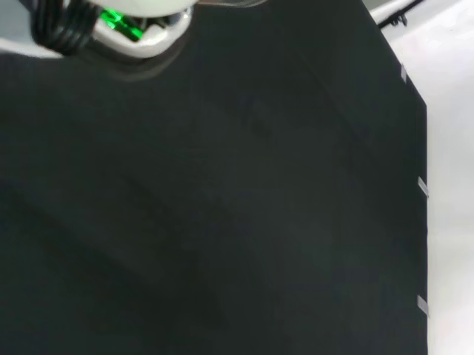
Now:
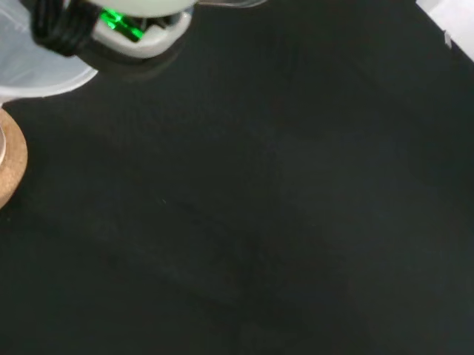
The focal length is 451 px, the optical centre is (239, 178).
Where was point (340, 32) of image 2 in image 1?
[311, 48]
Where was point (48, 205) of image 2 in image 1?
[2, 166]
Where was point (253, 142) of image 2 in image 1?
[216, 138]
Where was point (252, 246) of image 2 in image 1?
[200, 240]
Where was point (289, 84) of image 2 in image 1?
[258, 89]
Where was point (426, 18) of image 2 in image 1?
[388, 52]
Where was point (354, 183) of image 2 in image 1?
[301, 195]
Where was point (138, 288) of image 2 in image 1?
[82, 265]
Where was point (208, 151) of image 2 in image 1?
[172, 140]
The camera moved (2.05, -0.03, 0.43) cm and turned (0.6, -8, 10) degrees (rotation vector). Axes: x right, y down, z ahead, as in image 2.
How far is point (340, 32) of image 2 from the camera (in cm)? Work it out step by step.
In image 1: (311, 48)
Lens distortion: small
Without the rotation = (311, 48) rotated by (-0.6, 8, -10) degrees = (353, 33)
Disparity in x = 353 - 340 = 13 px
Pixels from centre = 353 - 239 = 114 px
Depth = (focal length * move right - pixels from centre * move ahead) / disparity = (451 * 2.05 - 114 * 0.43) / 13 = (924.55 - 49.02) / 13 = 875.53 / 13 = 67.3 cm
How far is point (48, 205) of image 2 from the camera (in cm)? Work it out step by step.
In image 1: (2, 166)
Lens distortion: small
Without the rotation = (2, 166) rotated by (-0.6, 8, -10) degrees = (79, 205)
Disparity in x = 79 - 48 = 31 px
Pixels from centre = 79 - 239 = -160 px
Depth = (focal length * move right - pixels from centre * move ahead) / disparity = (451 * 2.05 - (-160) * 0.43) / 31 = (924.55 - (-68.8)) / 31 = 993.35 / 31 = 32.0 cm
